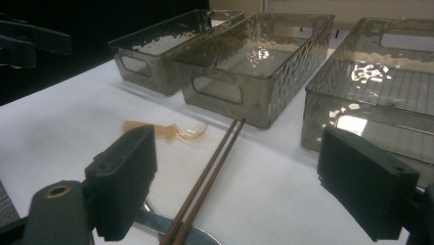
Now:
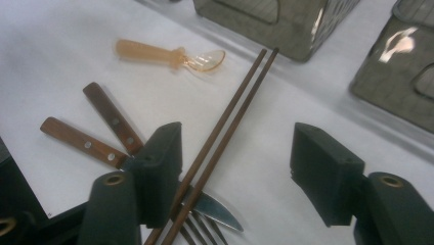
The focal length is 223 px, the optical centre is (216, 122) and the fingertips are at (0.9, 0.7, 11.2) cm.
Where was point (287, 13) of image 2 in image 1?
[247, 97]
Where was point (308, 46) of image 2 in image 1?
[267, 117]
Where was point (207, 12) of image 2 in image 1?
[193, 101]
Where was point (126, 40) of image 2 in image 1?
[131, 121]
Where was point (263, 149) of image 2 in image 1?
[240, 191]
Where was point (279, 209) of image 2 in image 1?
[257, 236]
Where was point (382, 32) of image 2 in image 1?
[306, 101]
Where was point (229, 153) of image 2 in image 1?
[214, 196]
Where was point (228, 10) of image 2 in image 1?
[209, 98]
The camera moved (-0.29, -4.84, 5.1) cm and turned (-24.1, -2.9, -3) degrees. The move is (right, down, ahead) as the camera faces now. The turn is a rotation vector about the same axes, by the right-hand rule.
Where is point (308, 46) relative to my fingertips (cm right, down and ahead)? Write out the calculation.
Match in image 1: (267, 117)
Lens distortion: small
Without the rotation = (267, 117) rotated by (24.1, 2.9, 3) degrees = (288, 19)
Shift in y = 19 - 46 = -27 px
Pixels from centre = 19 - 122 = -103 px
Depth = (focal length * move down - pixels from centre * move ahead) / shift = (223 * (-4.84) - (-103) * 5.1) / (-27) = (-1079.32 - (-525.3)) / (-27) = -554.02 / (-27) = 20.5 cm
Right of the camera = (x - centre x) * depth / focal length = (308 - 216) * 20.5 / 223 = 8.5 cm
Down from the camera = (y - centre y) * depth / focal length = (46 - 122) * 20.5 / 223 = -7.0 cm
Offset = (right, down, depth) - fingertips = (8.5, -7.0, 20.5) - (0.9, 0.7, 11.2) = (7.6, -7.7, 9.3) cm
Between the fingers? no
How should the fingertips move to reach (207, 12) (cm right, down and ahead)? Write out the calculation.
Match in image 1: (193, 101)
Lens distortion: small
Without the rotation = (193, 101) rotated by (24.1, 2.9, 3) degrees = (206, -5)
Shift in y = -5 - 12 = -17 px
Pixels from centre = -5 - 122 = -127 px
Depth = (focal length * move down - pixels from centre * move ahead) / shift = (223 * (-4.84) - (-127) * 5.1) / (-17) = (-1079.32 - (-647.7)) / (-17) = -431.62 / (-17) = 25.4 cm
Right of the camera = (x - centre x) * depth / focal length = (207 - 216) * 25.4 / 223 = -1.0 cm
Down from the camera = (y - centre y) * depth / focal length = (12 - 122) * 25.4 / 223 = -12.5 cm
Offset = (right, down, depth) - fingertips = (-1.0, -12.5, 25.4) - (0.9, 0.7, 11.2) = (-1.9, -13.2, 14.2) cm
Between the fingers? no
